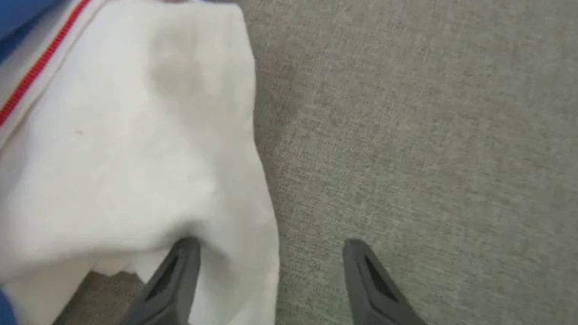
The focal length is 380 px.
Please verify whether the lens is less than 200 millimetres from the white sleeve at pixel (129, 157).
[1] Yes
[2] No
[1] Yes

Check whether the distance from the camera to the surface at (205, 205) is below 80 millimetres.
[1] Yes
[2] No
[2] No

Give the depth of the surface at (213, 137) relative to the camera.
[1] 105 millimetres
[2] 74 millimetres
[1] 105 millimetres

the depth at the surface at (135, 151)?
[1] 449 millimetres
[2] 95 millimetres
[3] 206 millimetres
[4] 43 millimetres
[2] 95 millimetres

